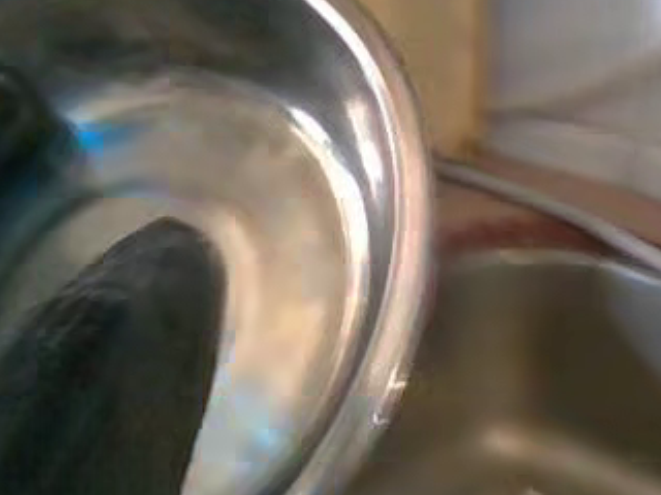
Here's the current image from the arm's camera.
- Please tell me the depth of the surface at <112, 170> as seen from the camera. In mm, please.
- Close to 191 mm.
- Need to know if the surface at <395, 308> is further from the camera than the surface at <96, 36>.
- No.
- Please compute the straight-line distance between the surface at <550, 372> and the surface at <395, 308>. In mm, please.
- 381 mm or so.
